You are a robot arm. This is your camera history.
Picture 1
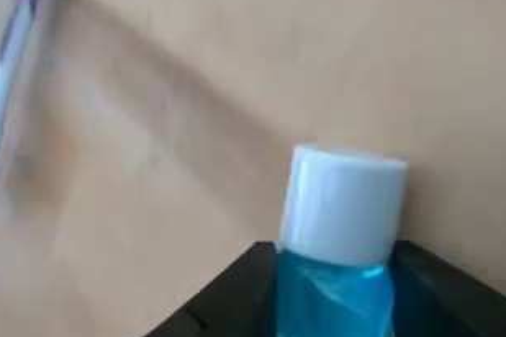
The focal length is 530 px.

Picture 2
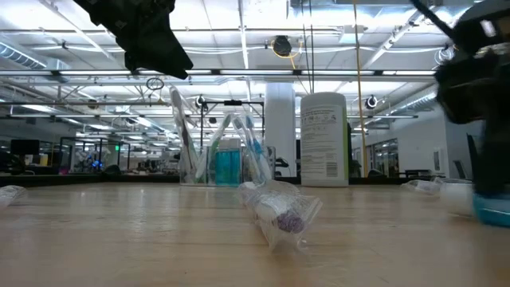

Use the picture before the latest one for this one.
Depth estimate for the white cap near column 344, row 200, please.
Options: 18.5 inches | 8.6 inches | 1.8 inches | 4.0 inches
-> 4.0 inches
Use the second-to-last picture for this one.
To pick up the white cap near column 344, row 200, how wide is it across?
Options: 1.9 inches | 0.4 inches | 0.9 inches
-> 0.9 inches
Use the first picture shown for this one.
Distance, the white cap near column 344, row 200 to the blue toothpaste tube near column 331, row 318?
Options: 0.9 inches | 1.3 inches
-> 0.9 inches
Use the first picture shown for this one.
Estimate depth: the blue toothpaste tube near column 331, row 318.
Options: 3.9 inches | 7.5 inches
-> 3.9 inches
